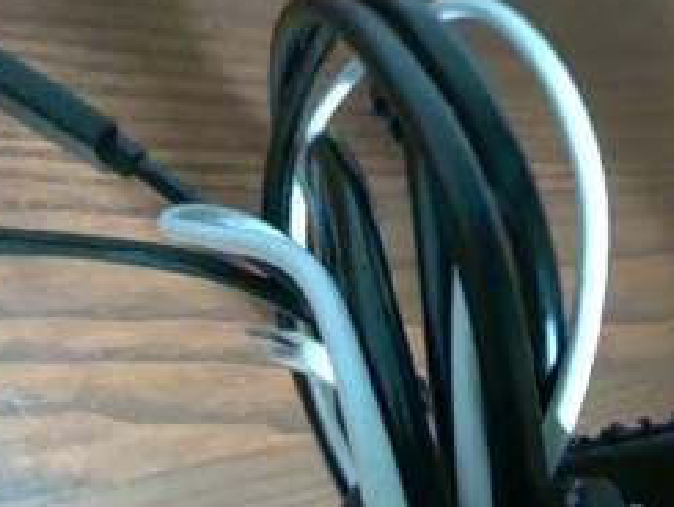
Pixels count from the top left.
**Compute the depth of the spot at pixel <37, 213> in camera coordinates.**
25.2 cm

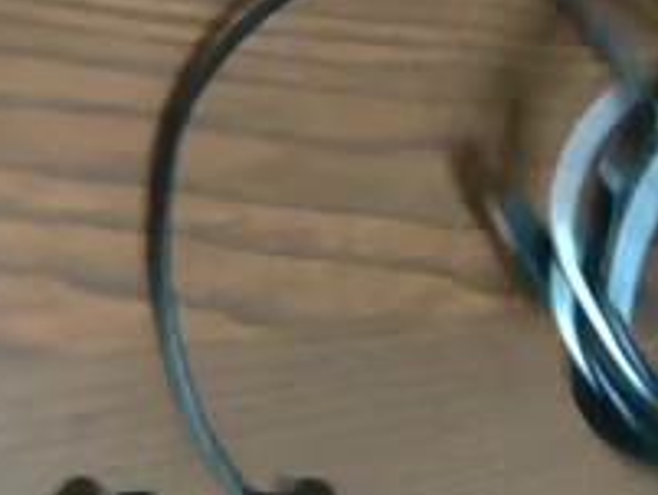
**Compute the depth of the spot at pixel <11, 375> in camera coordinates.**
25.6 cm

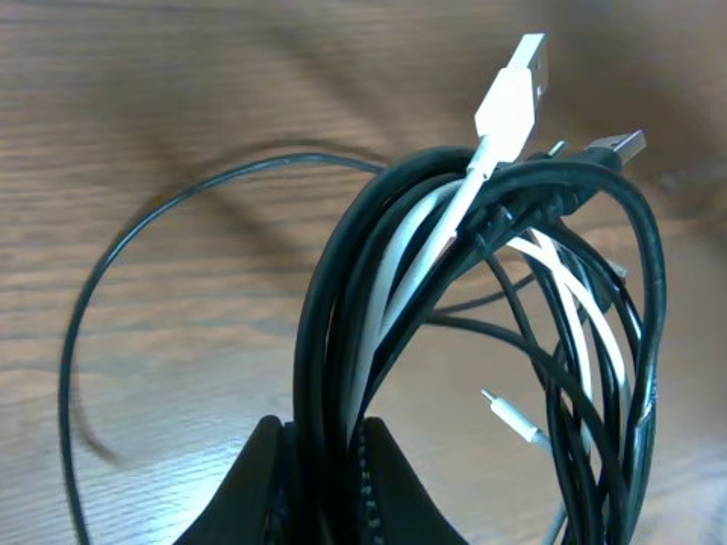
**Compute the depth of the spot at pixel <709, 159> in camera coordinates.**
39.7 cm

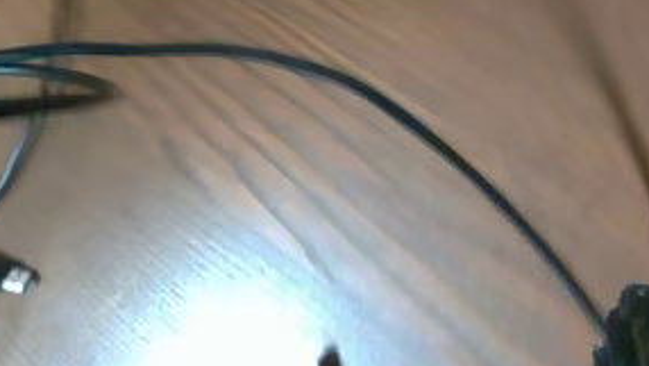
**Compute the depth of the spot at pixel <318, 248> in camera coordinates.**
34.7 cm

